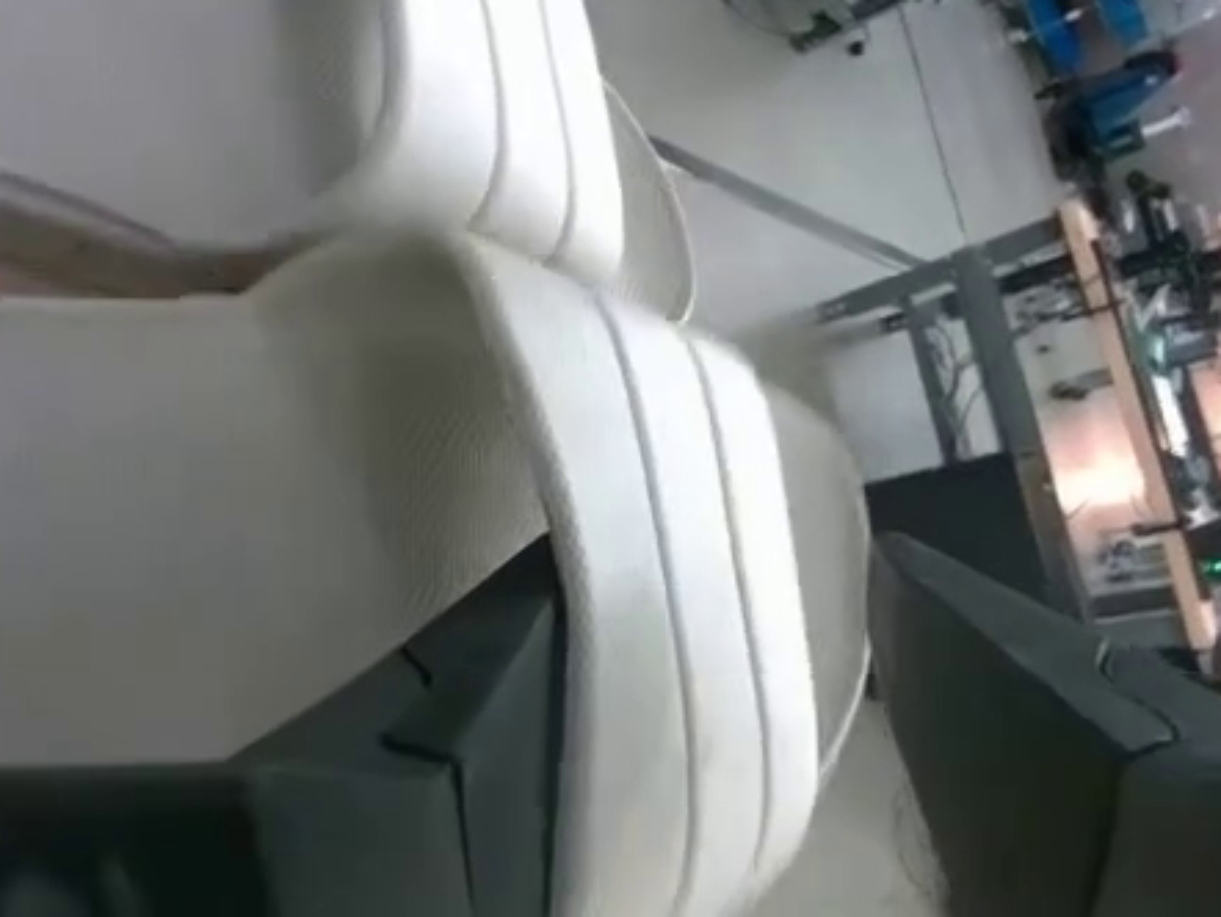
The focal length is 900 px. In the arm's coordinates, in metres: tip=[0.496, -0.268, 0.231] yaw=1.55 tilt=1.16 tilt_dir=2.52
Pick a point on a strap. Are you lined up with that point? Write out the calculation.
Strap: at (667, 559)
Going straight down, the gripper lands at: (748, 566)
Gap right in the image ≈ -0.016 m
Gap up in the image ≈ -0.004 m
Image right, in the arm's axes = (cos(yaw), sin(yaw)) = (cos(1.55), sin(1.55)) = (0.021, 1.000)
Image up, in the arm's axes = (-sin(yaw), cos(yaw)) = (-1.000, 0.021)
Move = gap right × image right + gap up × image up = -0.016 × (0.021, 1.000) + (-0.004) × (-1.000, 0.021) = (0.004, -0.016) m
New position = tip + move = (0.496, -0.268) + (0.004, -0.016) = (0.500, -0.284) m
Length of the move = √(0.004² + (-0.016)²) = 0.016 m
Lined up (within 0.02 m)? 0.016 < 0.02, so yes
